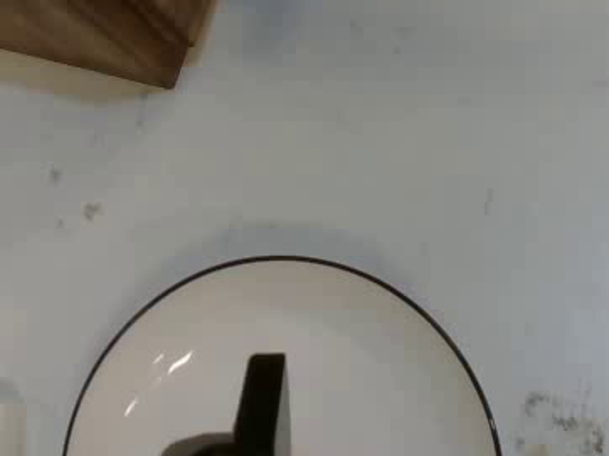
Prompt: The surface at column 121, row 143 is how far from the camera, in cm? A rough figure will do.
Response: About 49 cm from the camera.

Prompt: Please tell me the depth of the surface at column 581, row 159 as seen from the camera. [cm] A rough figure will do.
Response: It's 44 cm away.

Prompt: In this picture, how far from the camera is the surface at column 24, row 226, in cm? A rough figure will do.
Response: I'd estimate 50 cm.

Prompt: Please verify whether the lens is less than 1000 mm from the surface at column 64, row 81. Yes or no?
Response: Yes.

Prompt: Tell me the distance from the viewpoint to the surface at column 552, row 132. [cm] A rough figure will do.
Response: Estimated at 44 cm.

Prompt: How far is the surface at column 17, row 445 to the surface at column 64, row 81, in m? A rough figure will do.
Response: Around 0.18 m.

